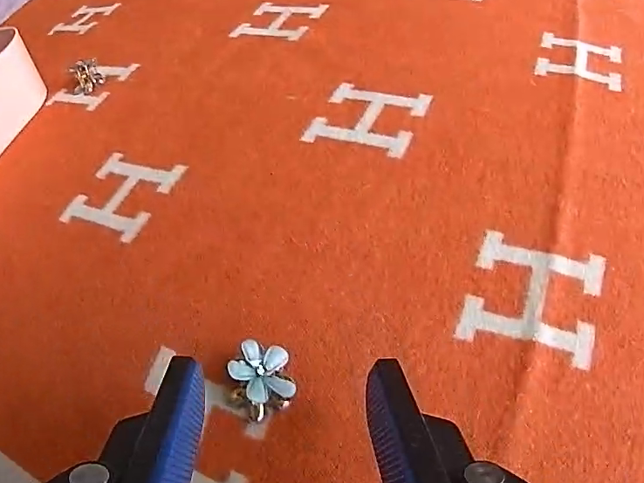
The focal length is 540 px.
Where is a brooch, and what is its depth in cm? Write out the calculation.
Location: (260, 377)
Opposite edges: (244, 340), (280, 406)
Span in pixels = sqrt((280 - 244)**2 + (406 - 340)**2) = 75 px
Real span ~ 2.2 cm
Depth = focal length * real span / span in pixels = 540 * 2.2 / 75 = 15.8 cm
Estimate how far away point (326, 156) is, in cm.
22.1
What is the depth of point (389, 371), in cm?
11.1
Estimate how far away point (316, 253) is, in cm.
19.1
